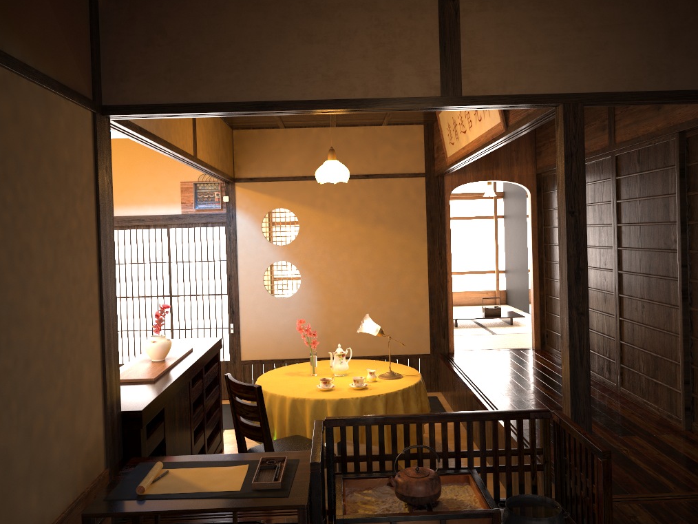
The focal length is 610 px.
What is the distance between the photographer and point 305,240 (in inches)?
270

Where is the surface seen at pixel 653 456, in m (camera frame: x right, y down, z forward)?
(1.83, 1.16, 3.70)

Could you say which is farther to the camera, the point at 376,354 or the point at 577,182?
the point at 376,354

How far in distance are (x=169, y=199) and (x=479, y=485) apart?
5.18m

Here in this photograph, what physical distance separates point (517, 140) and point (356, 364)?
10.8 feet

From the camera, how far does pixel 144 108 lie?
9.63 feet

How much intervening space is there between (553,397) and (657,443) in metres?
1.15

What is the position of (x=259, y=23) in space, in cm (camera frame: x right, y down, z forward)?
(-44, -116, 294)

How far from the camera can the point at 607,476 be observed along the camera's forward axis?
8.04 ft

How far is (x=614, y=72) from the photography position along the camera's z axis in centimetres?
299

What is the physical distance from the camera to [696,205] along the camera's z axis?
3.98 metres

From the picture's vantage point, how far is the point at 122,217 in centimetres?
680

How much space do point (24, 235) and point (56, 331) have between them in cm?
44

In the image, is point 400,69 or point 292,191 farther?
point 292,191

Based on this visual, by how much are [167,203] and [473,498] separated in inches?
204

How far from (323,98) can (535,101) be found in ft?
3.42

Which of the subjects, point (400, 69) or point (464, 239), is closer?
point (400, 69)

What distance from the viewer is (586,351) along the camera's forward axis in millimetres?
3039

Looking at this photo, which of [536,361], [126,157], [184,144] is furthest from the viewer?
[126,157]

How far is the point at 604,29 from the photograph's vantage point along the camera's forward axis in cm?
298

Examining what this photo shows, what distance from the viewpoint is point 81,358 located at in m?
2.68

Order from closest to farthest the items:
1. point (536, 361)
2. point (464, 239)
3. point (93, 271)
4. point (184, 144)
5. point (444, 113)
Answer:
point (93, 271)
point (184, 144)
point (444, 113)
point (536, 361)
point (464, 239)

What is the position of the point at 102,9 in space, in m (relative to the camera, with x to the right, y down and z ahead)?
(-1.19, -1.22, 2.92)
